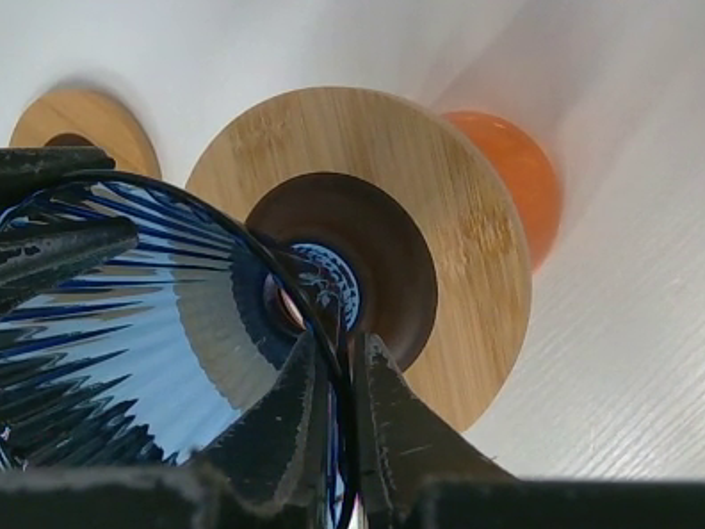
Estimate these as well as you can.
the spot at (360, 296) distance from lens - 0.199 m
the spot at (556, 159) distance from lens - 0.316 m
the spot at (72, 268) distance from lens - 0.138 m
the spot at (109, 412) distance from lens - 0.168 m
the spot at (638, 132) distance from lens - 0.300 m
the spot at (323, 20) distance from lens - 0.349 m
